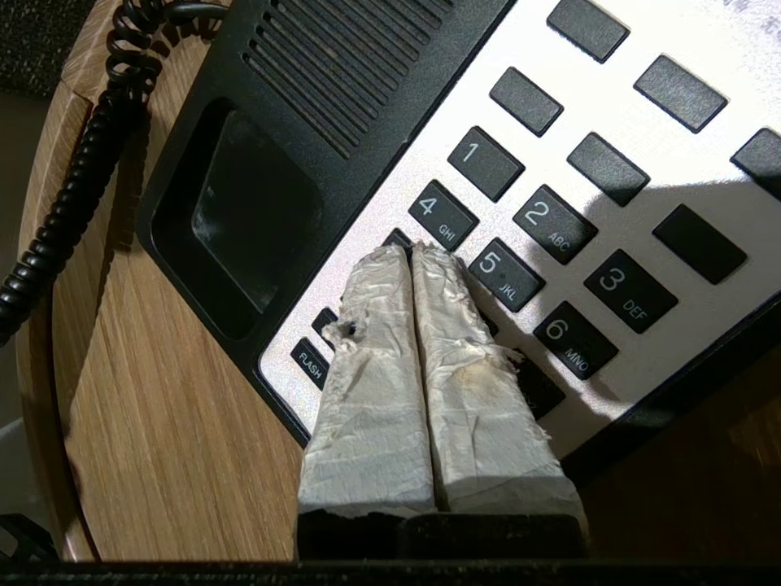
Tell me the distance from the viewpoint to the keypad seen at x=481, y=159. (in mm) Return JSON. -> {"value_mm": 116}
